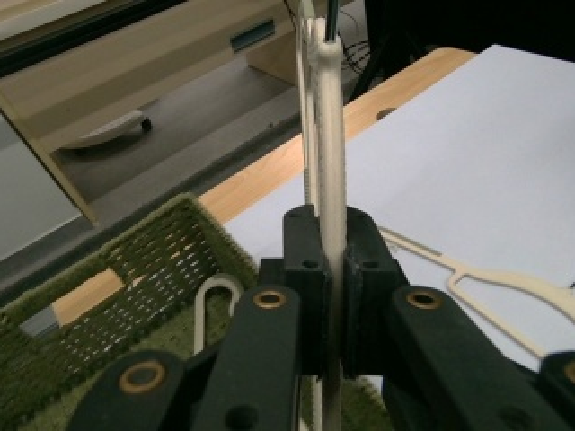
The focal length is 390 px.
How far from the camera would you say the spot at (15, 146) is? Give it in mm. ~1186 millimetres
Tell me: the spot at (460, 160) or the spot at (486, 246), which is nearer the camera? the spot at (486, 246)
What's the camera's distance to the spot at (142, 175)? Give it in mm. ~1648 millimetres
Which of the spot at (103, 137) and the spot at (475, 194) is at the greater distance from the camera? the spot at (103, 137)
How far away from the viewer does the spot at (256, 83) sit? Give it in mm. ~2033 millimetres
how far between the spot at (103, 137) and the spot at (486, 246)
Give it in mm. ~1748 millimetres
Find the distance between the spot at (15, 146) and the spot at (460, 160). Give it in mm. ~1273 millimetres
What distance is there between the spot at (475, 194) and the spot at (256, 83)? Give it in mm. ~1758 millimetres
